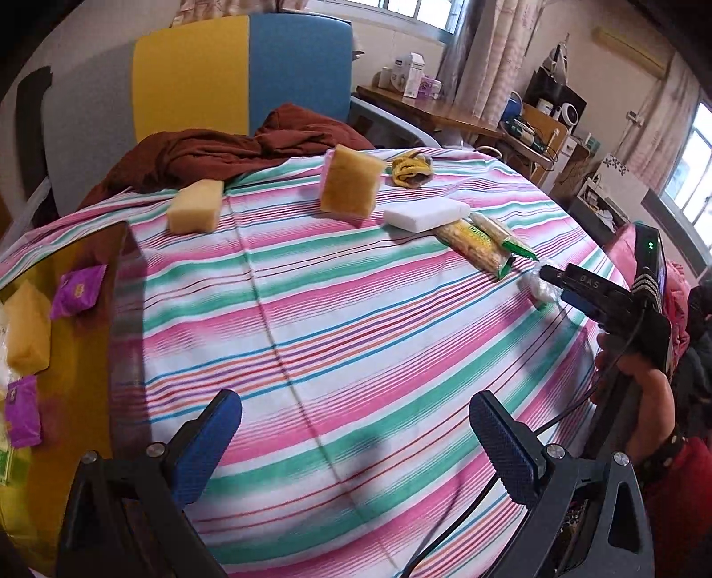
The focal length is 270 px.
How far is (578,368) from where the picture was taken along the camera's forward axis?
0.739ft

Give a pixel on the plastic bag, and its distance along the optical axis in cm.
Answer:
[536, 285], 27.1 cm

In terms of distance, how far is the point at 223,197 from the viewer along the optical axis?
0.292 m

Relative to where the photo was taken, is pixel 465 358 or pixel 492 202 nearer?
pixel 465 358

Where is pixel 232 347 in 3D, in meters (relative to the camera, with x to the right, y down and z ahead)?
(-0.087, 0.025, 0.181)

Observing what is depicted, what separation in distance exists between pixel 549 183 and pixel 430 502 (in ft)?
8.120

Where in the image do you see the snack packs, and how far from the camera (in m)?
(479, 242), 0.290 m

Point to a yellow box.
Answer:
[80,334]

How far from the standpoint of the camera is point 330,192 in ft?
0.886

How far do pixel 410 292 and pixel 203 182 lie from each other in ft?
0.837

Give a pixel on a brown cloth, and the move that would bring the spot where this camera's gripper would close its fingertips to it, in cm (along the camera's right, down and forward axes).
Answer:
(200, 156), offset (-19.9, -23.7, 14.2)

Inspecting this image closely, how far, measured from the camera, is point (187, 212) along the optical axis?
0.221 meters

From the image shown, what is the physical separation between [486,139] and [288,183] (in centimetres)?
119.2

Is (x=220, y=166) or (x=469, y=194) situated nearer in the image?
(x=220, y=166)

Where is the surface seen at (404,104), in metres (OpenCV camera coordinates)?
(0.192, -0.796, 0.816)

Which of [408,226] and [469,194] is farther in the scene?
[469,194]

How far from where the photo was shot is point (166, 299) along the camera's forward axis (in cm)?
19.2

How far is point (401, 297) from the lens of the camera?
0.242 metres

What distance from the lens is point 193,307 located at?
193 mm

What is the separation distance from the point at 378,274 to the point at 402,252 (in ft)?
0.156

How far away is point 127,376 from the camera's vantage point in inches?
4.89
